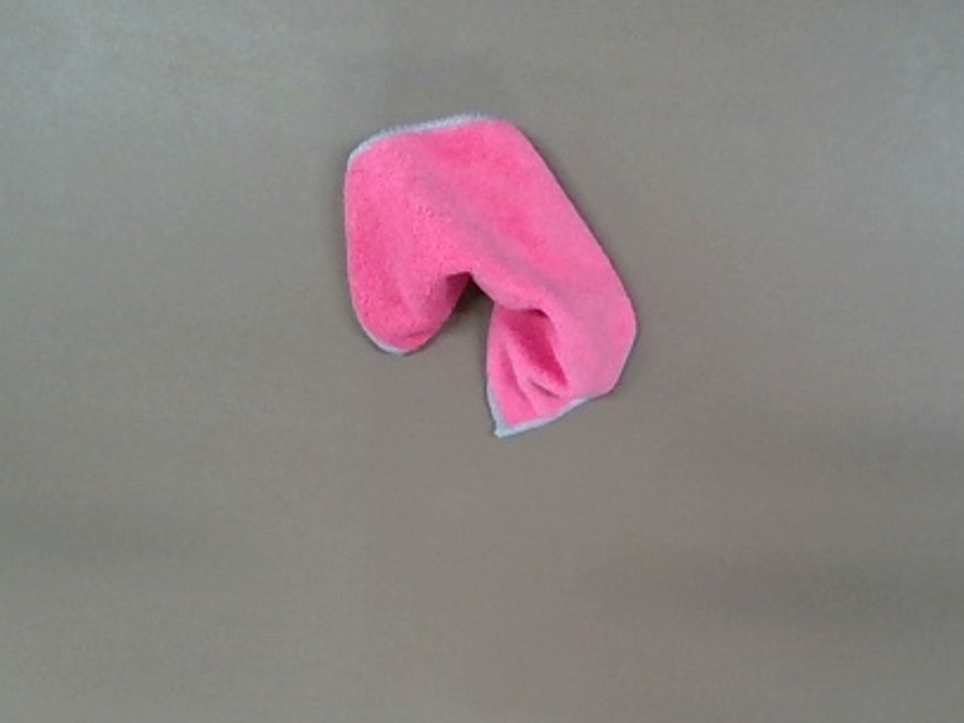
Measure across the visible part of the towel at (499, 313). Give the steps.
Actual span ≈ 18.9 cm
Edges: (380, 134), (565, 411)
Apparent span = √((565 − 380)² + (411 − 134)²) = 333 px
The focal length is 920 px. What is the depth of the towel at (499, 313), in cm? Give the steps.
Depth = focal length × actual span / apparent span = 920 × 18.9 / 333 = 52.2 cm
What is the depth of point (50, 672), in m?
0.60
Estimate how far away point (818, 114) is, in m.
0.52
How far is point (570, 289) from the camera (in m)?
0.52
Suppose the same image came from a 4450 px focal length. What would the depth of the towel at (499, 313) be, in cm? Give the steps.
Depth = focal length × actual span / apparent span = 4450 × 18.9 / 333 = 252.6 cm
